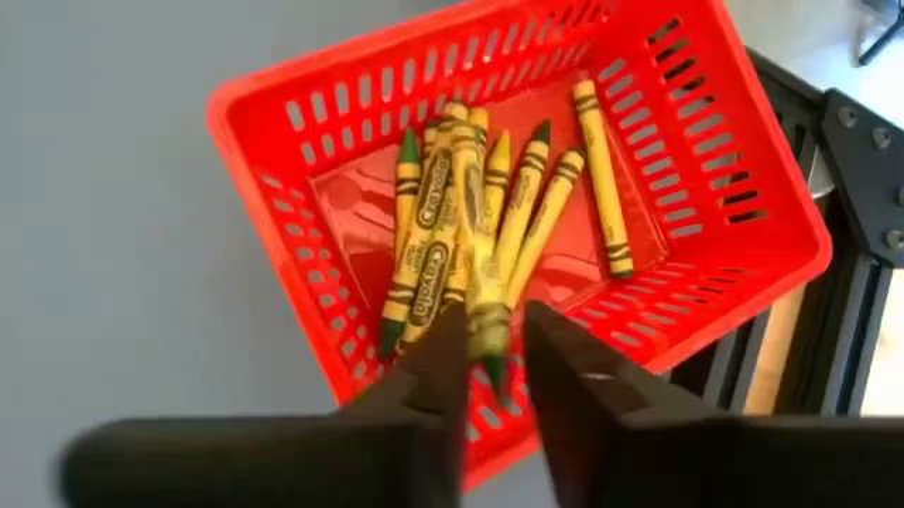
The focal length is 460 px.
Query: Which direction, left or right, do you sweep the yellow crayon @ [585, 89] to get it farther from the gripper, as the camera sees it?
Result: right
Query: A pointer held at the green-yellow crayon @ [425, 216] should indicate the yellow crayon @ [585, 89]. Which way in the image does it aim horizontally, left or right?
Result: right
